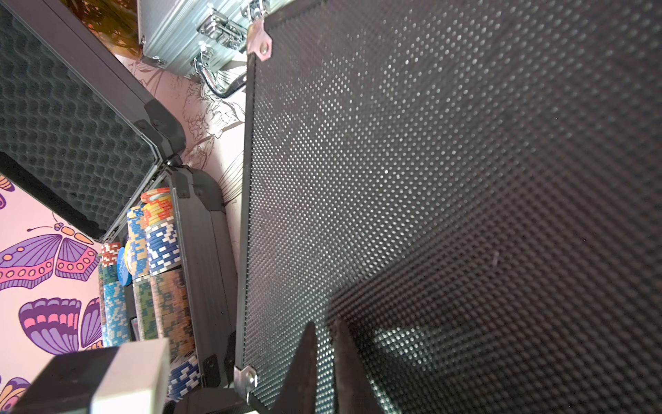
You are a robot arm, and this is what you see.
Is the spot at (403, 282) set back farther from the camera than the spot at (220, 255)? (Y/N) N
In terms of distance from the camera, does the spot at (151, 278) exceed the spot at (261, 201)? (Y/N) Y
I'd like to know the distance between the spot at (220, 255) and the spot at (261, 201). 14.5 centimetres
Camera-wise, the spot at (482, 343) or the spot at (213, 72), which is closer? The spot at (482, 343)
